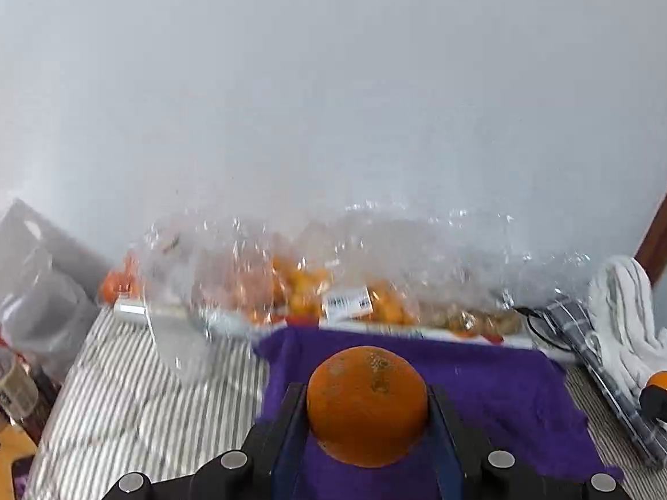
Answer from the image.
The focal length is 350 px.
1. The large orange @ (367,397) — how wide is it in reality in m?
Somewhere near 0.038 m.
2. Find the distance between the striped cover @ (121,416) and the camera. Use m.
Roughly 0.261 m from the viewpoint.
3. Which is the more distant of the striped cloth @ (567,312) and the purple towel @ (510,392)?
That's the striped cloth.
